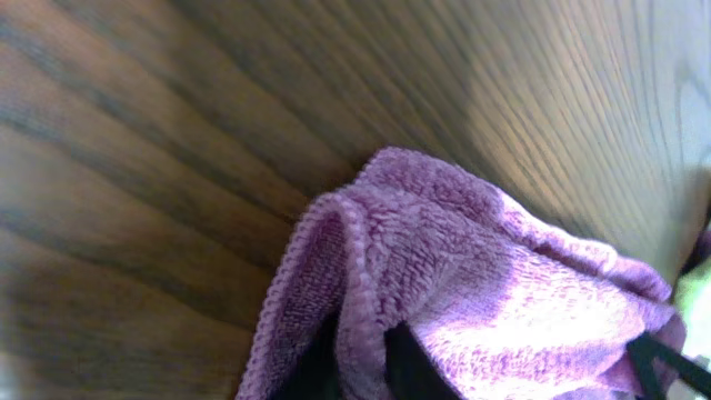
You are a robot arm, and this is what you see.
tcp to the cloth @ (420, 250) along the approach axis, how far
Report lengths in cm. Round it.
1 cm
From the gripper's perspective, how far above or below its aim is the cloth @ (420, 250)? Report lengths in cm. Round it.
up 2 cm
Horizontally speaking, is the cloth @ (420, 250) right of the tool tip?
yes
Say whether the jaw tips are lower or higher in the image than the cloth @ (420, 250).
lower
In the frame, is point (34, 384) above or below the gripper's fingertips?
below
